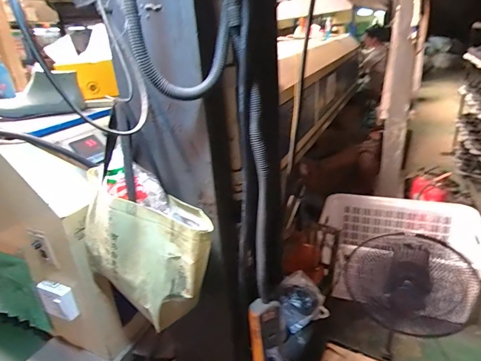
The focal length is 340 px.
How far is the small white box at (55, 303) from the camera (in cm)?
79.4
